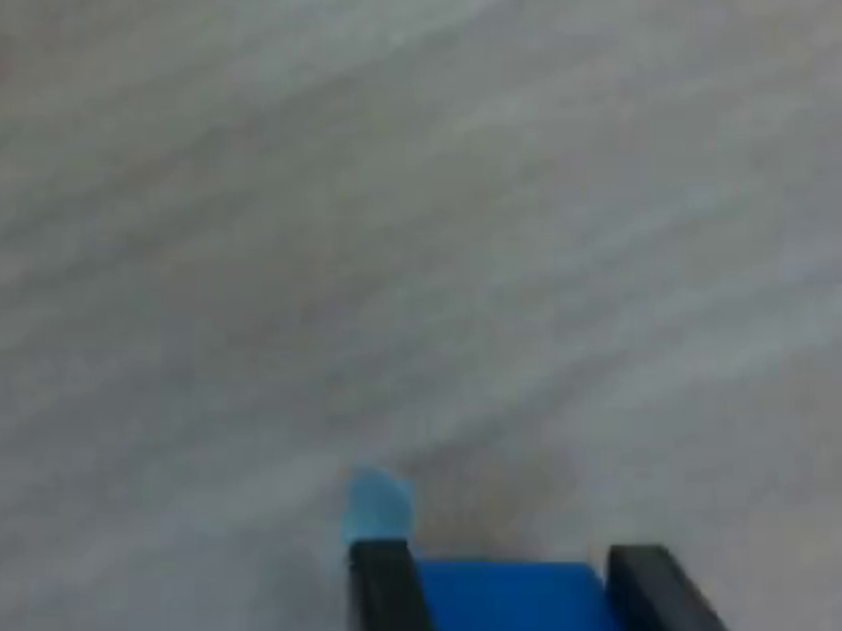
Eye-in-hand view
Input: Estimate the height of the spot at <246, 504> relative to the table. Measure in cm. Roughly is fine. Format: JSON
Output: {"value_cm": 0}
